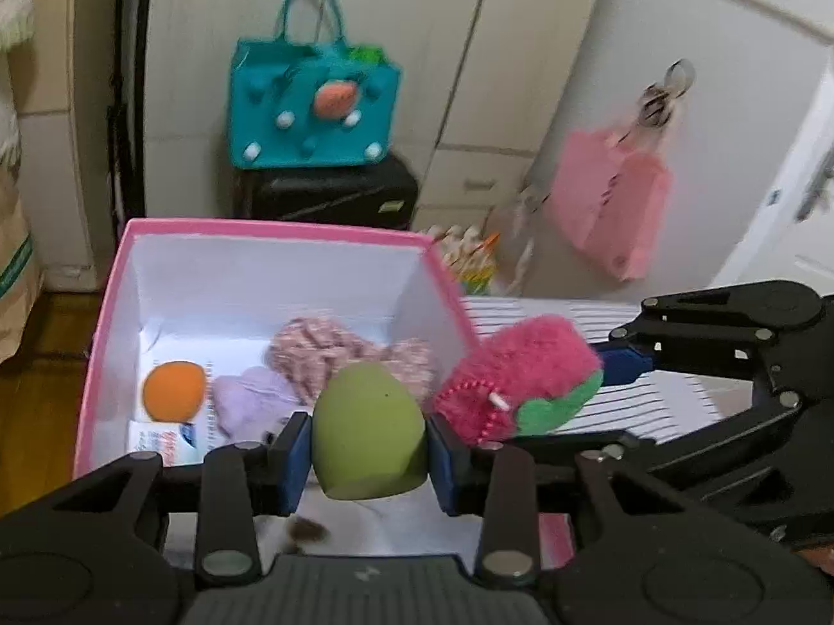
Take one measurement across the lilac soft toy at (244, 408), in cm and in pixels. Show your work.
Real size ~ 5.2 cm
Edges: (216, 416), (295, 394)
Size in pixels = sqrt((295 - 216)**2 + (416 - 394)**2) = 82 px
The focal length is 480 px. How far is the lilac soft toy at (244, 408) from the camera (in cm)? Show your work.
Distance from the camera = focal length * real size / size in pixels = 480 * 5.2 / 82 = 30.4 cm
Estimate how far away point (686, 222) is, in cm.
82.4
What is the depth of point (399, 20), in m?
0.866
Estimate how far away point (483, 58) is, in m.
0.987
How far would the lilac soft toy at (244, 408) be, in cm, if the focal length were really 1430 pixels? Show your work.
Distance from the camera = focal length * real size / size in pixels = 1430 * 5.2 / 82 = 90.7 cm
